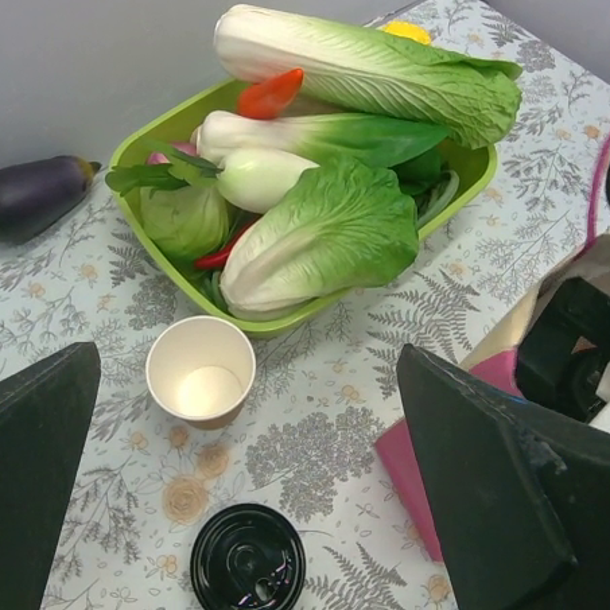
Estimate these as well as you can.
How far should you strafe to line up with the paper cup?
Left by 0.051 metres
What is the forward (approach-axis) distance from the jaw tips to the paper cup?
0.187 metres
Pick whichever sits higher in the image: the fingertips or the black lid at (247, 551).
The fingertips
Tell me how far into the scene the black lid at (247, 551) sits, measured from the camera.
0.426 metres
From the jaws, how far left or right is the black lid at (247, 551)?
Left by 0.004 metres
